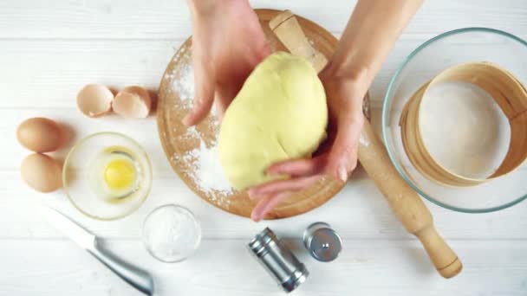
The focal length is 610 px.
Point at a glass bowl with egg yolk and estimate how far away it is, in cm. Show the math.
Location: (107, 176)
Endpoints: (62, 179), (151, 172)
Size in the image = √((151 − 62)² + (179 − 172)²) = 89 px
Physical size ≈ 11.1 cm
Depth = focal length × physical size ÷ size in the image = 610 × 11.1 ÷ 89 = 76.1 cm
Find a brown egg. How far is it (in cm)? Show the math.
Location: (40, 135)
Endpoints: (16, 131), (63, 138)
Size in the image = √((63 − 16)² + (138 − 131)²) = 48 px
Physical size ≈ 5.8 cm
Depth = focal length × physical size ÷ size in the image = 610 × 5.8 ÷ 48 = 73.7 cm
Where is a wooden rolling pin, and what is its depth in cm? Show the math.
Location: (378, 161)
Endpoints: (279, 16), (453, 275)
Size in the image = √((453 − 279)² + (275 − 16)²) = 312 px
Physical size ≈ 37.2 cm
Depth = focal length × physical size ÷ size in the image = 610 × 37.2 ÷ 312 = 72.7 cm
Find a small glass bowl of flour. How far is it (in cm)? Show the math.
Location: (171, 233)
Endpoints: (145, 219), (197, 247)
Size in the image = √((197 − 145)² + (247 − 219)²) = 59 px
Physical size ≈ 7.5 cm
Depth = focal length × physical size ÷ size in the image = 610 × 7.5 ÷ 59 = 77.5 cm
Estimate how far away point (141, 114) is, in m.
0.76
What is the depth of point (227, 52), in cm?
69.9
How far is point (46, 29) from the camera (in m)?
0.79
